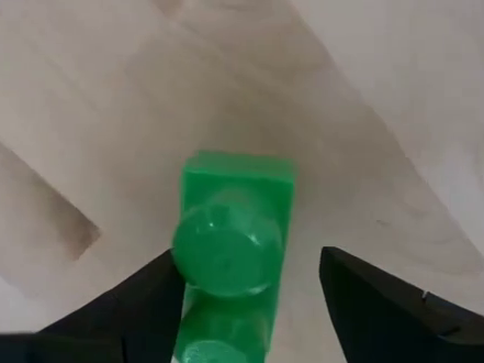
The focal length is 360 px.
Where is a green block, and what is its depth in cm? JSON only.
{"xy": [233, 264], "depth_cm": 8.8}
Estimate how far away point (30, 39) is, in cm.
10.2
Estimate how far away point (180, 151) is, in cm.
11.3
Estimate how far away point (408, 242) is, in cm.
12.1
